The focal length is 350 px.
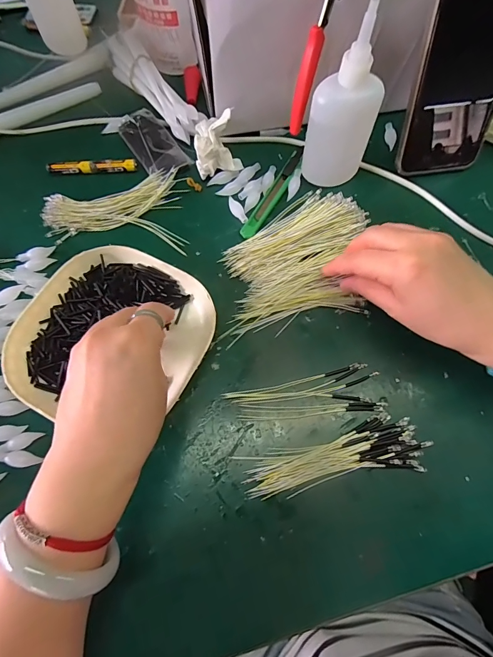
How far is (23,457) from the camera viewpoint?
0.806ft

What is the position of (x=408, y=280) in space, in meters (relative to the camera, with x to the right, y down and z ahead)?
(0.103, -0.030, 0.222)

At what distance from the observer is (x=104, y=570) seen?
194mm

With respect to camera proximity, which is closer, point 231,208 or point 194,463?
point 194,463

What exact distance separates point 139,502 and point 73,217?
24.9 cm

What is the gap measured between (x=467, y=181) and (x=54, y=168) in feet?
1.315

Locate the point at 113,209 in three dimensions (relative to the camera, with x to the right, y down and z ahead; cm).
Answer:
(-12.3, -11.0, 32.4)

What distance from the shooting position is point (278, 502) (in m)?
0.238

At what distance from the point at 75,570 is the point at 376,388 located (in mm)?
220

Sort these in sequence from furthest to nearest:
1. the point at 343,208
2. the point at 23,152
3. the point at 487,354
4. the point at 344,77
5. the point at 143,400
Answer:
the point at 23,152 → the point at 343,208 → the point at 344,77 → the point at 487,354 → the point at 143,400

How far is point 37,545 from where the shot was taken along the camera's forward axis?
0.551 ft

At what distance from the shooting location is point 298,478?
24.0 cm

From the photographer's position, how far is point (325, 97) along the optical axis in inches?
10.64

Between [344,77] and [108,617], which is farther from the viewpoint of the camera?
[344,77]

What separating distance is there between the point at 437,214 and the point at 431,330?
0.147 meters

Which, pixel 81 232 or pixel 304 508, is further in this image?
pixel 81 232

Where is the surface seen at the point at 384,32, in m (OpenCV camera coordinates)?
(0.113, -0.243, 0.287)

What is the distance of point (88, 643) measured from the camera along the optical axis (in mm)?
203

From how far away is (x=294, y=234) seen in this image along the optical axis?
0.982ft

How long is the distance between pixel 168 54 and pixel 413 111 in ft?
0.863

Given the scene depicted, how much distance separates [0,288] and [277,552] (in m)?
0.300

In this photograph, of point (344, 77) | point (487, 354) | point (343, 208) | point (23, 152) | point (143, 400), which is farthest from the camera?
point (23, 152)

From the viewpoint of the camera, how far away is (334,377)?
271 mm
